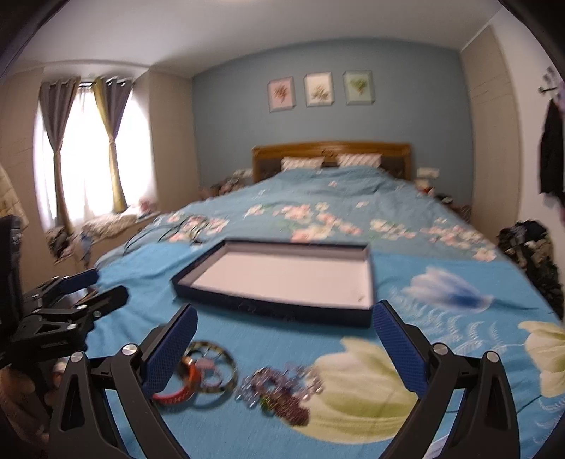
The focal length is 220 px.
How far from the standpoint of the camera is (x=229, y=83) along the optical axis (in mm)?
2229

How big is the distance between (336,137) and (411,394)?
8.021 ft

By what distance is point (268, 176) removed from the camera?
8.046ft

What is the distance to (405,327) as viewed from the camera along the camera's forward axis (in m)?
0.076

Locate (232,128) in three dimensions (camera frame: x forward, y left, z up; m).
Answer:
(2.482, 0.660, 1.506)

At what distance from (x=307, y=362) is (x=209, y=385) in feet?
0.339

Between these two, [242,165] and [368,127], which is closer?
[368,127]

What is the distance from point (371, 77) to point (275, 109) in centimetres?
119.3

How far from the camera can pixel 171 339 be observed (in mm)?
76

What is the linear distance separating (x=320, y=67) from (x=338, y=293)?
102.75 inches

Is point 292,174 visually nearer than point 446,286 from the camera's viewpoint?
No

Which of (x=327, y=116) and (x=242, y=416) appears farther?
(x=327, y=116)

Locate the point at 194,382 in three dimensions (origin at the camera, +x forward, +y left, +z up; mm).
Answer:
(172, 89, -138)

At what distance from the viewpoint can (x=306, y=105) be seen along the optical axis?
2091 mm

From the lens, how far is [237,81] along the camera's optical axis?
2.186 m

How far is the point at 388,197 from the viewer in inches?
50.92

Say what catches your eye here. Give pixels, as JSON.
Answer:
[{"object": "hoop bangle", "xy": [215, 374]}]

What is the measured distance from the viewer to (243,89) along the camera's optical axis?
2219 millimetres
